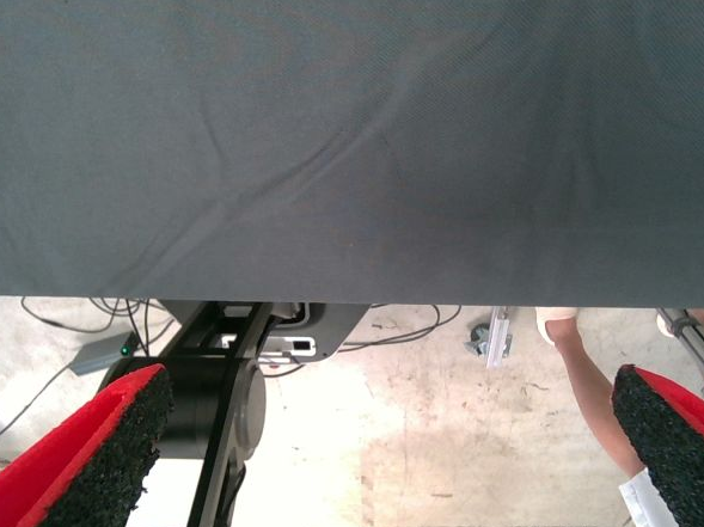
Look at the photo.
Range to the spot at pixel (363,233) (cm)? Digits only. 23.2
From where this photo was taken, how far away is the spot at pixel (579,96) (cm)? Digits only. 19.2
the depth at the spot at pixel (78,497) (cm)? Digits only. 6.5
dist the spot at pixel (363,233) to the spot at pixel (78,497) (cm)? Digits only. 18.0
Estimate the distance between the camera and the spot at pixel (577,109). Report lengths in cm. Digits only. 19.5
At what distance from the camera does the spot at pixel (467,31) appear (cm)? Digits only. 17.9
what depth is the spot at pixel (510,61) at
Report lengths in cm. Digits only. 18.5
Need depth of the spot at pixel (298,74) from the camera. Report lengths in cm. Digits only. 19.0
